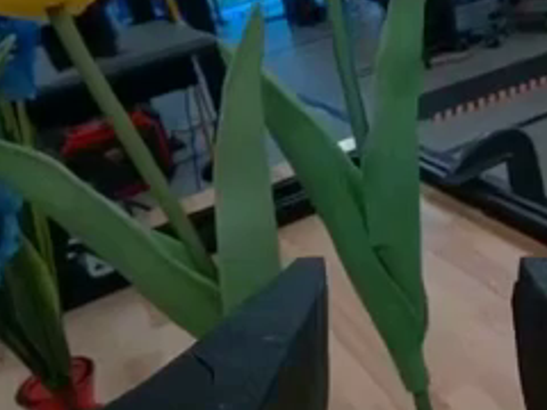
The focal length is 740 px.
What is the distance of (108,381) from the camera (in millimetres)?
559

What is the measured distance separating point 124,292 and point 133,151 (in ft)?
1.730

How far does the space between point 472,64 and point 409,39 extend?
13.584ft

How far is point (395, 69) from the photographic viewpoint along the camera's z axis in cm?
18.3

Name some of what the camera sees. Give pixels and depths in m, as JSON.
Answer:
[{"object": "tulip stems", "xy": [406, 363], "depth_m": 0.186}]

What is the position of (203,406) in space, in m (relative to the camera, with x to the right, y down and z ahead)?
(-0.006, 0.017, 0.065)

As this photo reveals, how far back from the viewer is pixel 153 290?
183 mm

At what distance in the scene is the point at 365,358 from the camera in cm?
49.2

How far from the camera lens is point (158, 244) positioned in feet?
0.587

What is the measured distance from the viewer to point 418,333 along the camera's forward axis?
0.608 feet

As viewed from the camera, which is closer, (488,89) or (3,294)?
(3,294)

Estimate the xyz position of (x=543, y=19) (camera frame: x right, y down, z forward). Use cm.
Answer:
(165.7, -113.8, 431.7)

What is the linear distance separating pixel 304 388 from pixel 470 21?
4994 millimetres

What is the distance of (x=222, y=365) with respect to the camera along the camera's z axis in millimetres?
72

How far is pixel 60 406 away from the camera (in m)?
0.357

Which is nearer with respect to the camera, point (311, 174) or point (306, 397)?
point (306, 397)

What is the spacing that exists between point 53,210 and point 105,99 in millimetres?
31
